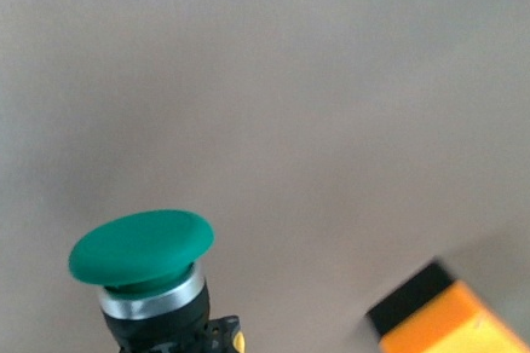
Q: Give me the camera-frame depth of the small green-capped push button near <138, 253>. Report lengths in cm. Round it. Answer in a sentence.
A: Looking through the camera, the small green-capped push button near <138, 253> is about 12 centimeters away.
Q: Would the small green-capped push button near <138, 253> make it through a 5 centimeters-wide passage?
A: yes
